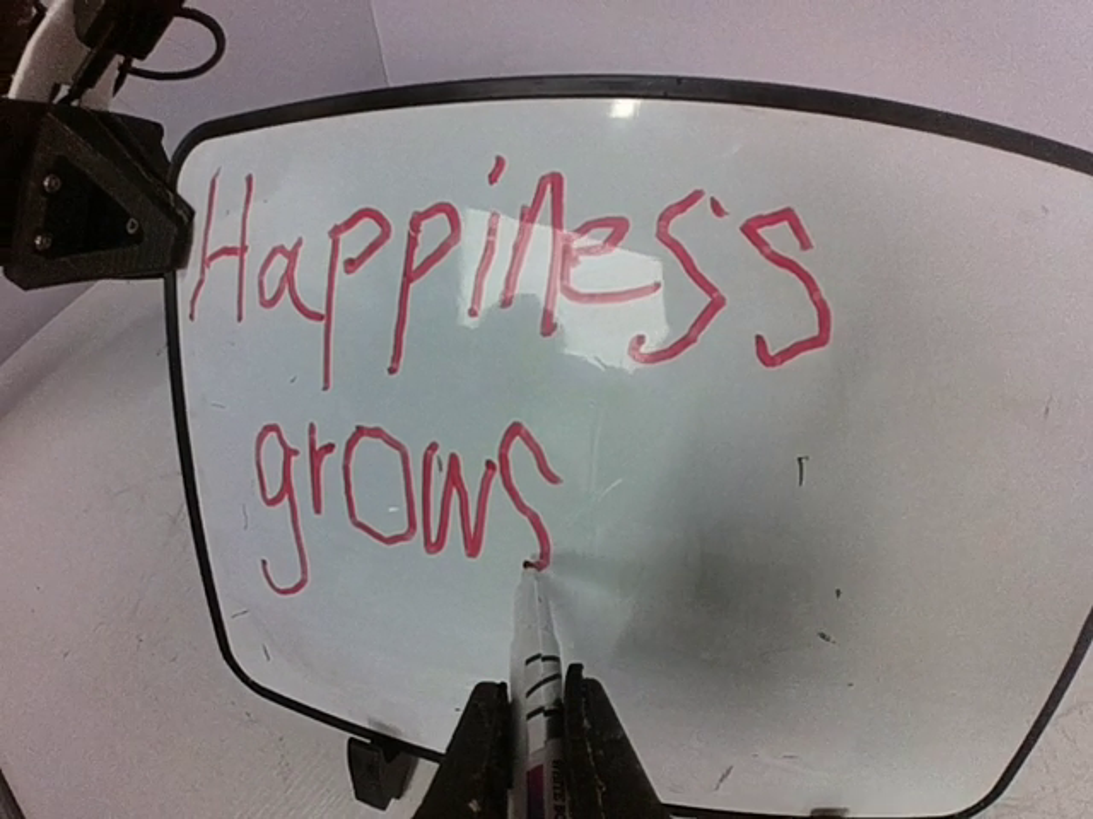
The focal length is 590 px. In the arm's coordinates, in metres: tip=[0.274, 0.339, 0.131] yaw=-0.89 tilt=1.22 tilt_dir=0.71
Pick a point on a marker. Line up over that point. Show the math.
Marker: at (537, 656)
Where the gripper would land: (573, 787)
Offset right in the image ≈ -0.002 m
Offset up in the image ≈ 0.009 m
Image right, in the arm's axes = (cos(yaw), sin(yaw)) = (cos(-0.89), sin(-0.89)) = (0.629, -0.777)
Image up, in the arm's axes = (-sin(yaw), cos(yaw)) = (0.777, 0.629)
Move = offset right × image right + offset up × image up = -0.002 × (0.629, -0.777) + 0.009 × (0.777, 0.629) = (0.006, 0.007) m
Target = tip + move = (0.274, 0.339) + (0.006, 0.007) = (0.280, 0.346) m
Distance to move = √(0.006² + 0.007²) = 0.009 m
Lined up before moving (within 0.02 m)? 0.009 < 0.02, so yes
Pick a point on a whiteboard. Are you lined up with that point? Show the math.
Whiteboard: at (742, 365)
Where the gripper would land: (573, 787)
Offset right in the image ≈ 0.044 m
Offset up in the image ≈ 0.064 m
Image right, in the arm's axes = (cos(yaw), sin(yaw)) = (cos(-0.89), sin(-0.89)) = (0.629, -0.777)
Image up, in the arm's axes = (-sin(yaw), cos(yaw)) = (0.777, 0.629)
Move = offset right × image right + offset up × image up = 0.044 × (0.629, -0.777) + 0.064 × (0.777, 0.629) = (0.077, 0.006) m
Target = tip + move = (0.274, 0.339) + (0.077, 0.006) = (0.351, 0.345) m
Distance to move = √(0.077² + 0.006²) = 0.077 m
Lined up (within 0.02 m)? 0.077 ≥ 0.02, so no
